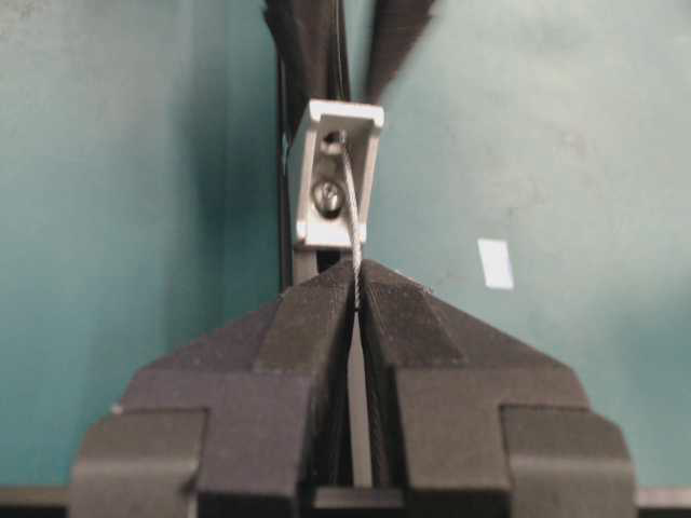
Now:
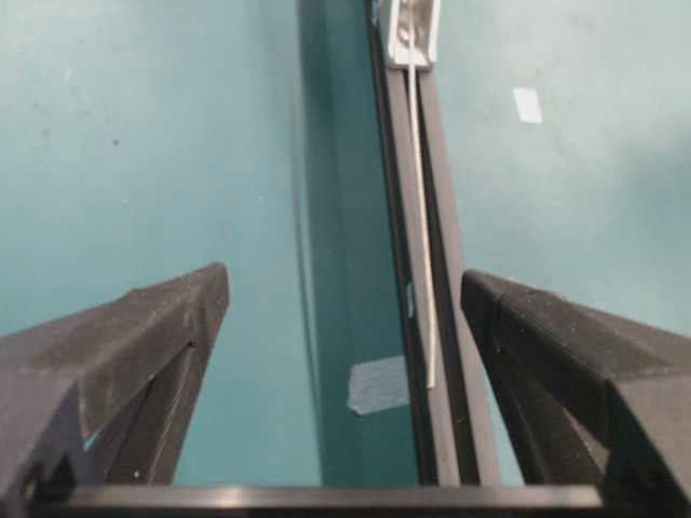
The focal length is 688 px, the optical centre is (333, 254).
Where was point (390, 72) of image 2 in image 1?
[298, 256]
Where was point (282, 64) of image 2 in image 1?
[158, 203]
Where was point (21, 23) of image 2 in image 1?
out of view
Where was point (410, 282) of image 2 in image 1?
out of view
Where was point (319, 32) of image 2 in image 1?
[217, 155]
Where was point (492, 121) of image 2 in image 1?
[447, 289]
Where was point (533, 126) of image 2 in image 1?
[502, 297]
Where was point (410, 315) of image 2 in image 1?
out of view
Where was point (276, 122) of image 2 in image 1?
[140, 297]
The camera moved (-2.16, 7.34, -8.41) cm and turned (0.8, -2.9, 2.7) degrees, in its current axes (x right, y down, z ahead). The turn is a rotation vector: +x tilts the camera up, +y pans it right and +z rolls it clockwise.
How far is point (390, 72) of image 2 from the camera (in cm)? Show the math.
In image 1: (298, 256)
Lens distortion: small
Corrected for the turn = (298, 256) rotated by (-0.8, 2.9, -2.7) degrees = (333, 266)
Shift in y = 266 - 72 = 194 px
Pixels from centre = 266 - 254 = 12 px
Depth = (focal length × move down - pixels from centre × move ahead) / shift = (688 × 7.34 - 12 × (-8.41)) / 194 = (5049.92 - (-100.92)) / 194 = 5150.84 / 194 = 26.6 cm
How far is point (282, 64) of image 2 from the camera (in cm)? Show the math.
In image 1: (158, 203)
Lens distortion: small
Corrected for the turn = (158, 203) rotated by (-0.8, 2.9, -2.7) degrees = (193, 221)
Shift in y = 221 - 64 = 157 px
Pixels from centre = 221 - 254 = -33 px
Depth = (focal length × move down - pixels from centre × move ahead) / shift = (688 × 7.34 - (-33) × (-8.41)) / 157 = (5049.92 - 277.53) / 157 = 4772.39 / 157 = 30.4 cm
